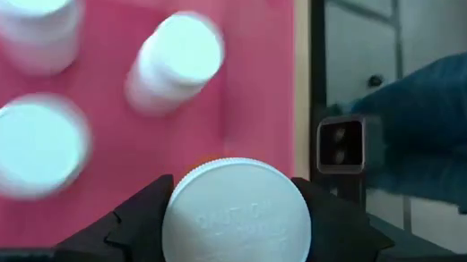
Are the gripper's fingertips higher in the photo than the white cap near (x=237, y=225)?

yes

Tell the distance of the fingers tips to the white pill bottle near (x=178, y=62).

6.9 cm

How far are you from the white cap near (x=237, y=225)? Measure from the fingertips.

2.7 cm

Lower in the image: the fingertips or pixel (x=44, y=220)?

pixel (x=44, y=220)

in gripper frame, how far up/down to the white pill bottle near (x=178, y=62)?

up 4.4 cm

